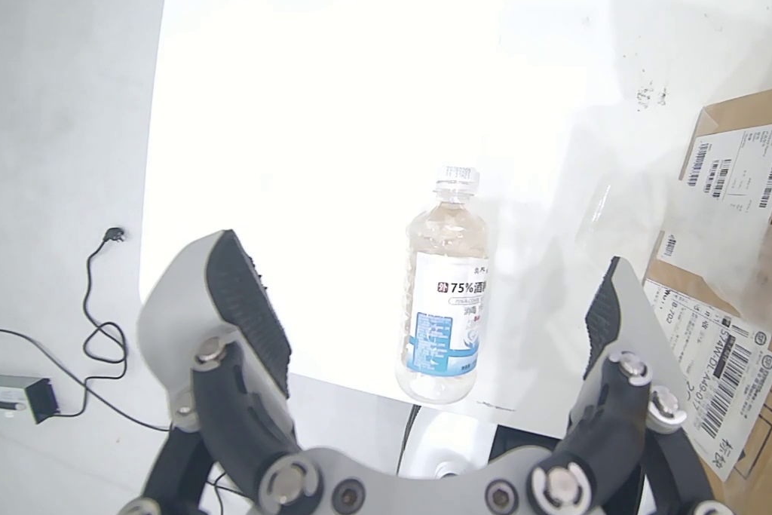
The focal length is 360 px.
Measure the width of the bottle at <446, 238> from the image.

Roughly 2.3 inches.

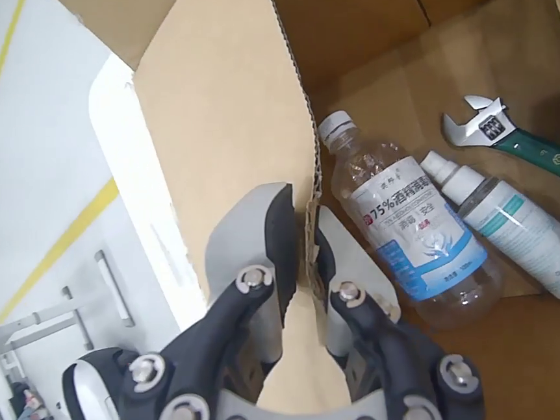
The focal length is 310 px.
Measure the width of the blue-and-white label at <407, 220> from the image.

Roughly 2.3 inches.

